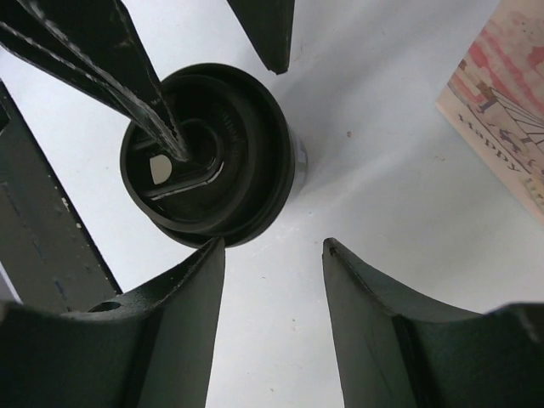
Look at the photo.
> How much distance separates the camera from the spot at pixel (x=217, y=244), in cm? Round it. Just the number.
13
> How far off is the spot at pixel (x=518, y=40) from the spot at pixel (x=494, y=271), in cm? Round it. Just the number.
16
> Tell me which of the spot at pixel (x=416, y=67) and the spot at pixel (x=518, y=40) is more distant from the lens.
spot at pixel (x=416, y=67)
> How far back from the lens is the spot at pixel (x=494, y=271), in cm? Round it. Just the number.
21
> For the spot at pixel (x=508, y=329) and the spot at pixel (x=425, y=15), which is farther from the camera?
spot at pixel (x=425, y=15)
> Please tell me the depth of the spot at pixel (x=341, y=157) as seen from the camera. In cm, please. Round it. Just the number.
23
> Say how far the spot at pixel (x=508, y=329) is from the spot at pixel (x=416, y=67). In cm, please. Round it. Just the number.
21
